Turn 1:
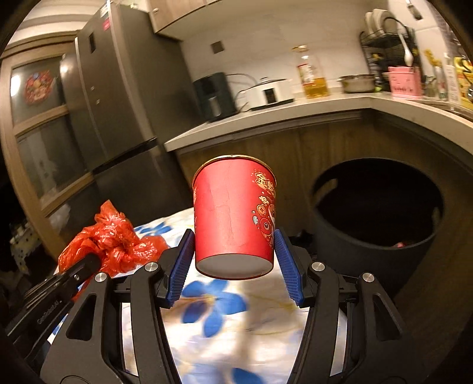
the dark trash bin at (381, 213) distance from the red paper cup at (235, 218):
34.9cm
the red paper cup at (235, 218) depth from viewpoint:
10.9cm
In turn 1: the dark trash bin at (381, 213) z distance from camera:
27.7cm
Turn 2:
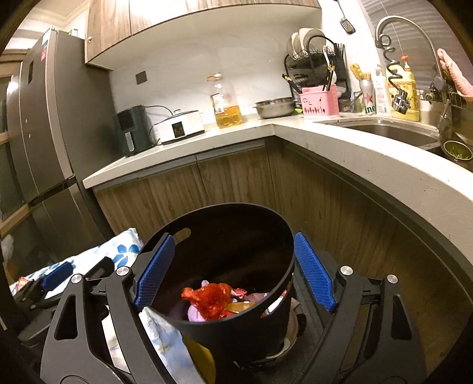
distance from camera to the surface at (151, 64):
97.7cm
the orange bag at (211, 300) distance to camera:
22.8cm
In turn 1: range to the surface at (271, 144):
74.5cm
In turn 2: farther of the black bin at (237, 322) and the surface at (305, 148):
The surface at (305, 148)
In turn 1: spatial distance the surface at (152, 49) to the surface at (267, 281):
120.8cm
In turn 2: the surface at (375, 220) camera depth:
22.3cm
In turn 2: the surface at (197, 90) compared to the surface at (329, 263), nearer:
The surface at (329, 263)
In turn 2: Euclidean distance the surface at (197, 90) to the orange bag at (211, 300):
121.9cm
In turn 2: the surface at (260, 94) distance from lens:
112.7cm
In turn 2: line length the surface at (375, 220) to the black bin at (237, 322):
25.7cm
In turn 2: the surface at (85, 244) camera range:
72.0cm
